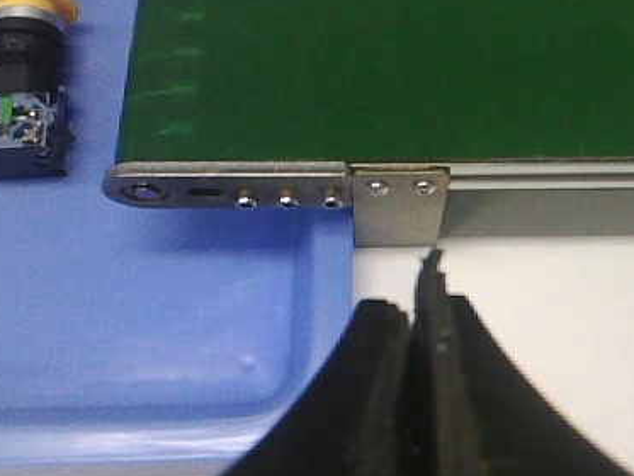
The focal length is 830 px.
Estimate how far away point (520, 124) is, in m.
0.284
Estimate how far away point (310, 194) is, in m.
0.282
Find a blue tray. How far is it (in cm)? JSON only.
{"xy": [53, 325], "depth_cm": 31.5}
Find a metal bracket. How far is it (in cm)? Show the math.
Position in the image: (400, 201)
Endpoints: (354, 205), (444, 205)
Span in pixels = 444 − 354 = 90 px
Real span ≈ 3.2 cm
Distance = focal length × real span / span in pixels = 830 × 3.2 / 90 = 29.5 cm
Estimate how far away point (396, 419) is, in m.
0.096
